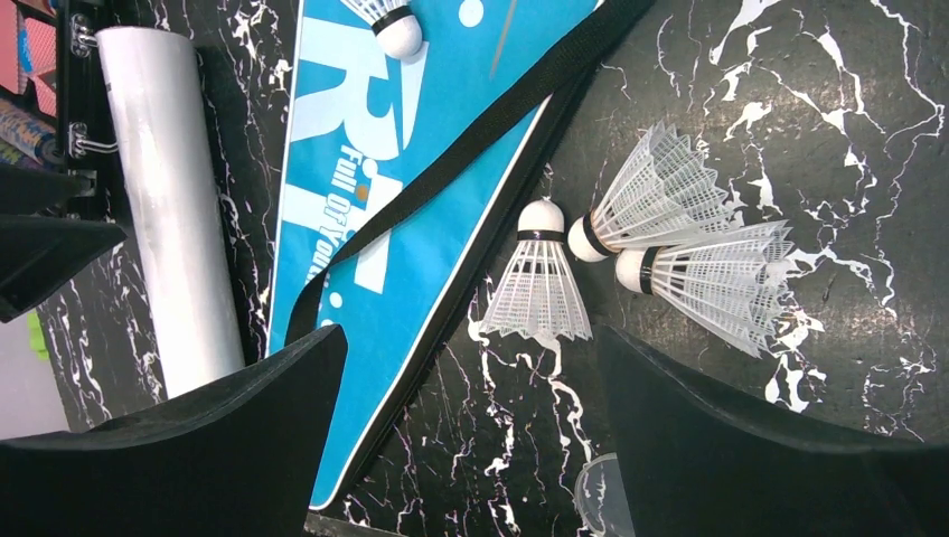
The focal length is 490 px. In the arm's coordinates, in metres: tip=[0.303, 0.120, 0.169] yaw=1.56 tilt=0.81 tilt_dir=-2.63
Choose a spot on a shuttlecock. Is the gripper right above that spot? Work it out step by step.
Shuttlecock: pixel (535, 308)
Spot straight below the gripper: (597, 265)
Gap right in the image ≈ -0.020 m
Gap up in the image ≈ -0.017 m
Image right, in the arm's axes = (cos(yaw), sin(yaw)) = (cos(1.56), sin(1.56)) = (0.011, 1.000)
Image up, in the arm's axes = (-sin(yaw), cos(yaw)) = (-1.000, 0.011)
Move = gap right × image right + gap up × image up = -0.020 × (0.011, 1.000) + (-0.017) × (-1.000, 0.011) = (0.017, -0.020) m
Goal = tip + move = (0.303, 0.120) + (0.017, -0.020) = (0.320, 0.100) m
Length of the move = √(0.017² + (-0.020)²) = 0.026 m
Lined up (within 0.02 m)? 0.026 ≥ 0.02, so no
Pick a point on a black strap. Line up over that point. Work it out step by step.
Black strap: pixel (571, 56)
Spot straight below the gripper: (597, 265)
Gap right in the image ≈ -0.012 m
Gap up in the image ≈ 0.113 m
Image right, in the arm's axes = (cos(yaw), sin(yaw)) = (cos(1.56), sin(1.56)) = (0.011, 1.000)
Image up, in the arm's axes = (-sin(yaw), cos(yaw)) = (-1.000, 0.011)
Move = gap right × image right + gap up × image up = -0.012 × (0.011, 1.000) + 0.113 × (-1.000, 0.011) = (-0.113, -0.011) m
Goal = tip + move = (0.303, 0.120) + (-0.113, -0.011) = (0.190, 0.109) m
Length of the move = √((-0.113)² + (-0.011)²) = 0.114 m
Lined up already (within 0.02 m)? 0.114 ≥ 0.02, so no
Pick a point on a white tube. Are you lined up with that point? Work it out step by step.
White tube: pixel (149, 64)
Spot straight below the gripper: (597, 265)
Gap right in the image ≈ -0.326 m
Gap up in the image ≈ 0.136 m
Image right, in the arm's axes = (cos(yaw), sin(yaw)) = (cos(1.56), sin(1.56)) = (0.011, 1.000)
Image up, in the arm's axes = (-sin(yaw), cos(yaw)) = (-1.000, 0.011)
Move = gap right × image right + gap up × image up = -0.326 × (0.011, 1.000) + 0.136 × (-1.000, 0.011) = (-0.140, -0.325) m
Goal = tip + move = (0.303, 0.120) + (-0.140, -0.325) = (0.163, -0.205) m
Length of the move = √((-0.140)² + (-0.325)²) = 0.354 m
Lined up (within 0.02 m)? 0.354 ≥ 0.02, so no
